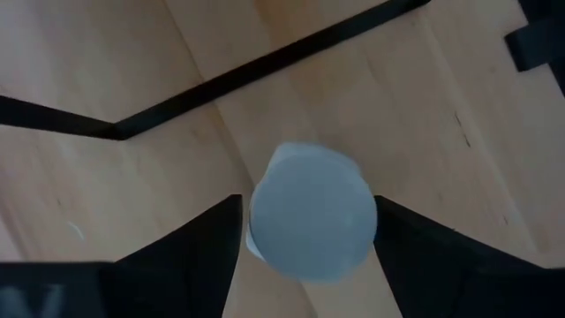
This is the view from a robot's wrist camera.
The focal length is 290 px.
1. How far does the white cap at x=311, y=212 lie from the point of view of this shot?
around 8.6 cm
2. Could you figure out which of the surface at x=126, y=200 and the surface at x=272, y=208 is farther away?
the surface at x=126, y=200
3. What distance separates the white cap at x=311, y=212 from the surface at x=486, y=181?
around 14.9 cm
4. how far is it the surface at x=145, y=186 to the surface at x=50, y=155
around 5.8 cm
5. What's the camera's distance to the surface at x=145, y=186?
around 16.8 cm
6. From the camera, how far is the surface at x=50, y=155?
around 16.6 cm
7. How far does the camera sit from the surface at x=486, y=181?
around 17.7 cm
